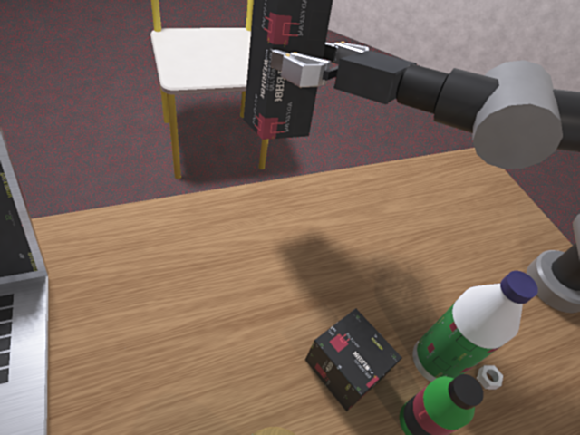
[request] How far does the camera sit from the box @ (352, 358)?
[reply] Roughly 47.5 centimetres.
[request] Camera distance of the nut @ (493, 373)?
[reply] Roughly 55.1 centimetres.
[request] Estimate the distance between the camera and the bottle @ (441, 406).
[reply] Roughly 42.2 centimetres.
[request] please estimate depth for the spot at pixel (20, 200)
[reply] Roughly 48.9 centimetres.
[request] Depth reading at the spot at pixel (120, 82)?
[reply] Roughly 218.6 centimetres.
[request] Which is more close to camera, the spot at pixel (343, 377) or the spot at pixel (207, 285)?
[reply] The spot at pixel (343, 377).
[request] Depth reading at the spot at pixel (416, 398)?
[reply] Roughly 46.9 centimetres.
